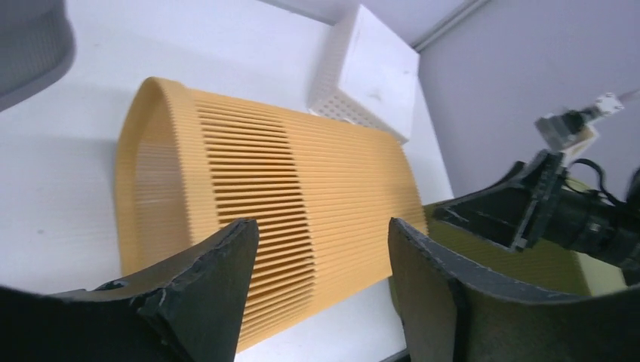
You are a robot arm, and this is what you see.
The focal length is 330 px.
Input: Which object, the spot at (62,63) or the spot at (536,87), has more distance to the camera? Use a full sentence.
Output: Of the spot at (62,63) and the spot at (536,87), the camera is farther from the spot at (536,87).
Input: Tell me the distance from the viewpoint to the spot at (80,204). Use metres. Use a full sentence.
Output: From the viewpoint of this photo, the spot at (80,204) is 0.378 meters away.
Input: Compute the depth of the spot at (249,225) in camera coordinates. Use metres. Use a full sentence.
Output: From the viewpoint of this photo, the spot at (249,225) is 0.138 meters away.
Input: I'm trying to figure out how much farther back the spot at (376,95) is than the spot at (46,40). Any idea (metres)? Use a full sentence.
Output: Depth-wise, the spot at (376,95) exceeds the spot at (46,40) by 0.259 meters.
